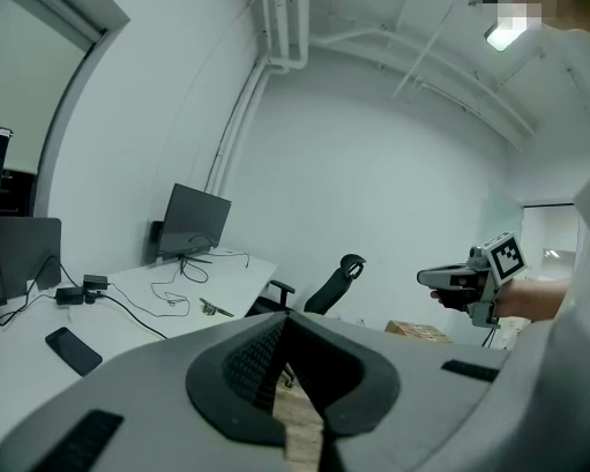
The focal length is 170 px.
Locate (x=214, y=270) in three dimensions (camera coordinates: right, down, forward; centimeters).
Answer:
(-52.2, 22.8, 105.6)

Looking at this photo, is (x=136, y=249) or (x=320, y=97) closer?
(x=136, y=249)

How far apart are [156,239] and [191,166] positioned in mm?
590

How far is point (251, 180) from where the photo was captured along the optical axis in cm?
173.3

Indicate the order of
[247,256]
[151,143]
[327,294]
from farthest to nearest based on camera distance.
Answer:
[247,256] → [327,294] → [151,143]

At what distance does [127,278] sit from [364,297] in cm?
199.4

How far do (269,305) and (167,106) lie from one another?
1608 millimetres

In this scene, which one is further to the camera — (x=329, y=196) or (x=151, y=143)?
(x=329, y=196)

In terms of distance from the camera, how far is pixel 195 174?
1139 mm

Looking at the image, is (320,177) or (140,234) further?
(320,177)

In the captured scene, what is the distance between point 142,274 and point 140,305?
0.27 m

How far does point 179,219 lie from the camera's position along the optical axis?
77.5 cm

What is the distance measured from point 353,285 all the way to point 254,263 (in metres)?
1.07

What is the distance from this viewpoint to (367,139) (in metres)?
1.71

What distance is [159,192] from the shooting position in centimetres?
84.4

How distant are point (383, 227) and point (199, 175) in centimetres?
181.6

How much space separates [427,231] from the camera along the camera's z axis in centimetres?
176.5

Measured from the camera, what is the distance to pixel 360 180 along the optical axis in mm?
1736

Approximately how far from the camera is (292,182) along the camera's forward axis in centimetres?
173.5

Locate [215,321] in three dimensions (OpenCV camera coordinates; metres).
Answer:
(-0.302, 0.332, 0.597)

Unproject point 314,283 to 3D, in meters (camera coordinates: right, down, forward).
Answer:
(0.207, 0.497, 1.795)

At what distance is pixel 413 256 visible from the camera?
1780 millimetres

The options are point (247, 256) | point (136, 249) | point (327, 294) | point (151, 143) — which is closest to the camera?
point (151, 143)
